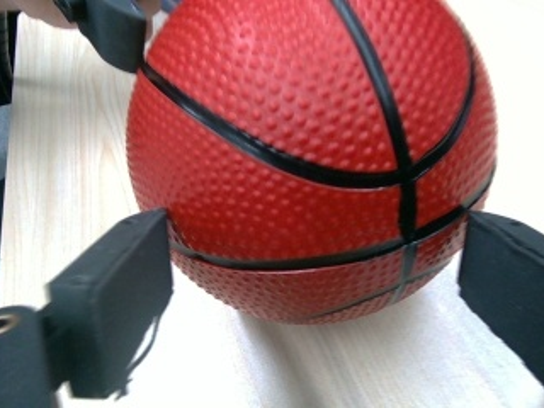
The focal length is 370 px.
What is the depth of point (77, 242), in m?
0.20
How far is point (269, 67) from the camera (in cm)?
8.3
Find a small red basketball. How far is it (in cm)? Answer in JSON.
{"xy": [310, 121], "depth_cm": 8.3}
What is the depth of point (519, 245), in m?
0.07
